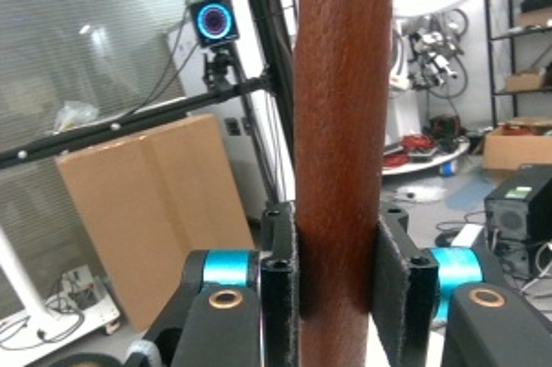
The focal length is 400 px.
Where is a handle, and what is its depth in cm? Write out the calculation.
Position in the image: (340, 221)
Endpoints: (297, 217), (377, 221)
Apparent span = √((377 - 297)² + (221 - 217)²) = 80 px
True span ≈ 1.9 cm
Depth = focal length × true span / apparent span = 400 × 1.9 / 80 = 9.5 cm
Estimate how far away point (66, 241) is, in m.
2.290
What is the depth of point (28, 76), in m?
2.120
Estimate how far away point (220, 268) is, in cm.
8.8
